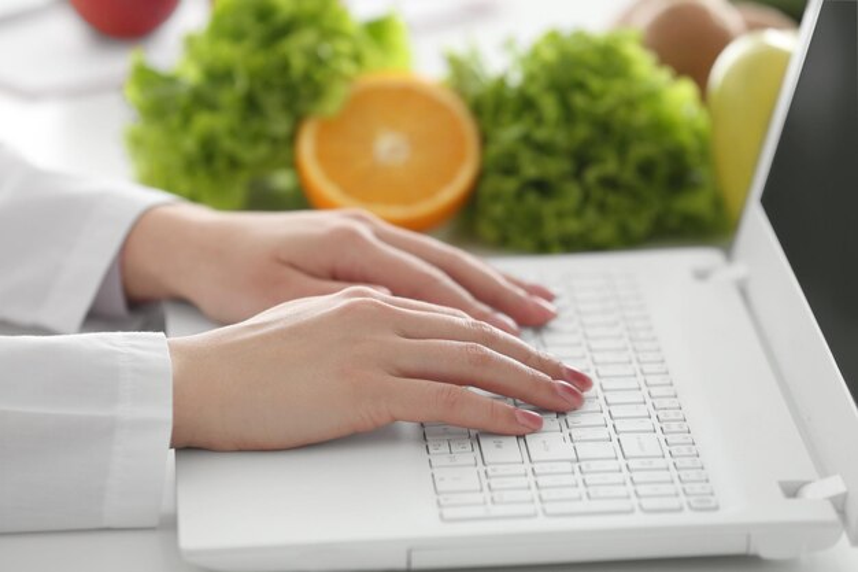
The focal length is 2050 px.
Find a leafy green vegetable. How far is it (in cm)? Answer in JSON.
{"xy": [588, 147], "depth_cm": 90.8}
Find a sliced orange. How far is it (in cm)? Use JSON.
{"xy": [392, 151], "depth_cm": 92.0}
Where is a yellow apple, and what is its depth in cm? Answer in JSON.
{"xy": [744, 106], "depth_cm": 89.9}
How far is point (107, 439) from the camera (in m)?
0.710
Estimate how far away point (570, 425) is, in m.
0.738
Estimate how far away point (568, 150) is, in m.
0.907
